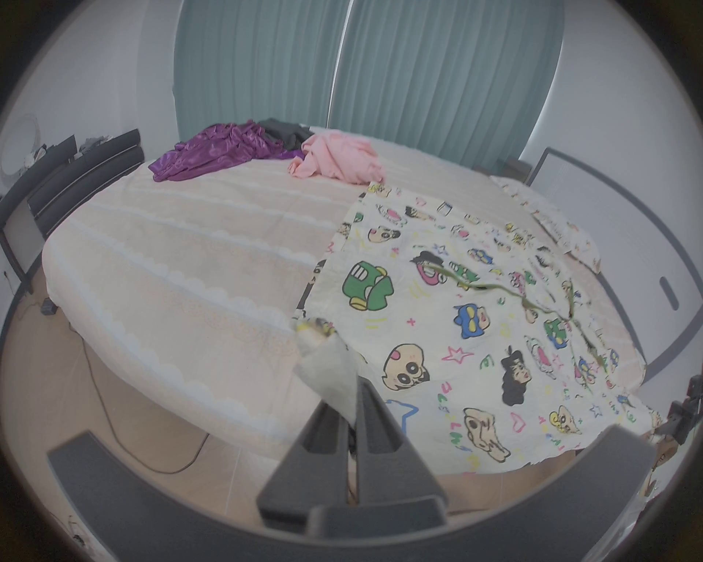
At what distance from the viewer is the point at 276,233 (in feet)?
0.726

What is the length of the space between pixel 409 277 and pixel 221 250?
0.668 ft

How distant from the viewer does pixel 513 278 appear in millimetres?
227

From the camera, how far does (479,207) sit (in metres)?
0.470

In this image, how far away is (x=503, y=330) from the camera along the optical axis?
17.0 centimetres

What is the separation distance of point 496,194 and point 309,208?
91.3 cm

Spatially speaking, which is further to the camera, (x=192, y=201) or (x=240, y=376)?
(x=192, y=201)

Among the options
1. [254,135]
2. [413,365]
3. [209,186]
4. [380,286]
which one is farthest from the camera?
[254,135]

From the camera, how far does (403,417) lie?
11.5 centimetres

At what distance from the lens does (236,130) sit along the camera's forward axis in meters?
0.368

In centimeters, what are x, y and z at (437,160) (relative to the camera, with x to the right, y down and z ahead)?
(49.6, -68.8, 91.4)

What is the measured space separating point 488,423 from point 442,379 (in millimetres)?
63

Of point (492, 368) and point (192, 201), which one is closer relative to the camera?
point (492, 368)

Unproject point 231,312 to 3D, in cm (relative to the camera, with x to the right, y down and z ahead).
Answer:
(-9.9, 2.6, 14.2)

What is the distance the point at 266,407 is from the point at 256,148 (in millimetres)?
556

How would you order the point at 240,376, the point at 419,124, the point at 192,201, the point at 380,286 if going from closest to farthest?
1. the point at 240,376
2. the point at 380,286
3. the point at 192,201
4. the point at 419,124

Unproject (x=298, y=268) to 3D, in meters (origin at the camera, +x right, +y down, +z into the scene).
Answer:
(-0.053, -0.013, 0.188)

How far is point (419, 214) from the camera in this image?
32.4 cm

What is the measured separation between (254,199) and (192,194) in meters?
0.137

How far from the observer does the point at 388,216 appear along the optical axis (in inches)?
11.59

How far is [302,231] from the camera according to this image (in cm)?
23.4

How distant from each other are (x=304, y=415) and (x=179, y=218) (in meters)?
0.306

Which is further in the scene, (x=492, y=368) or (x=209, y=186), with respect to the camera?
(x=209, y=186)
